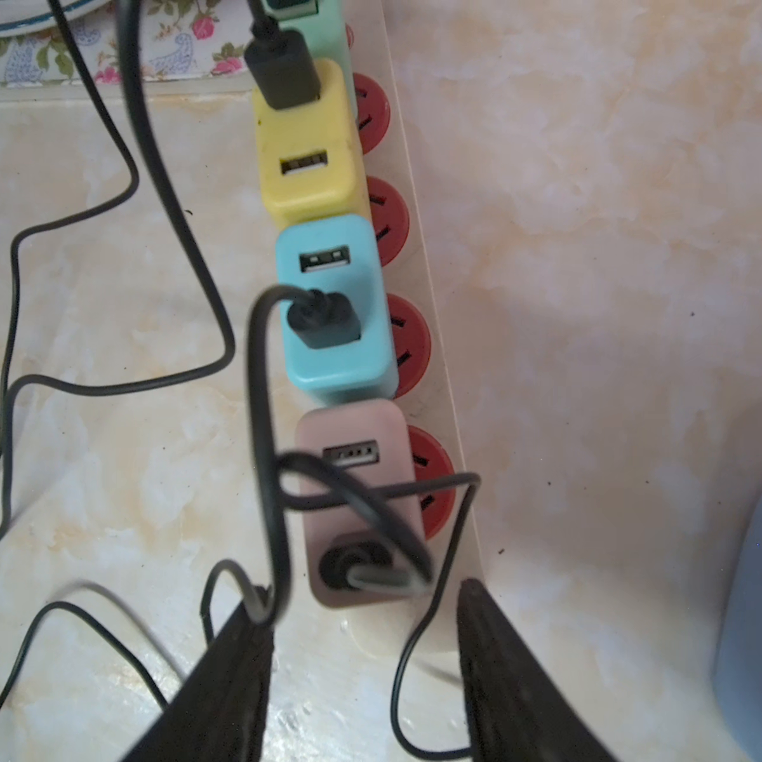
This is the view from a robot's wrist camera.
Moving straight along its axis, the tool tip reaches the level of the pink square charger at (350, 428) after 1.9 cm.
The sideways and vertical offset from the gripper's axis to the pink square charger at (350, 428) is 0.4 cm to the left and 3.2 cm up.
